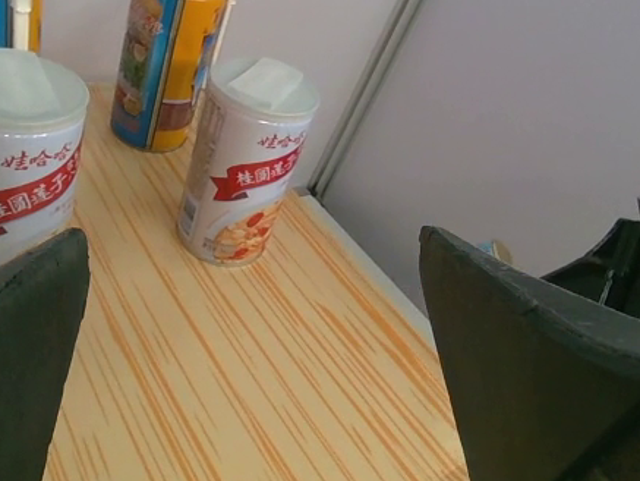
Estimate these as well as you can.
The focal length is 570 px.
**Question:** Which way, right or left in the camera's view, would the white lid at x=8, y=90 move if kicked on the side turned away from the white-red can at x=261, y=104?
**Answer:** right

**Question:** Swiping the white lid at x=8, y=90 toward the gripper: right or left, from the camera's view?
**Answer:** right

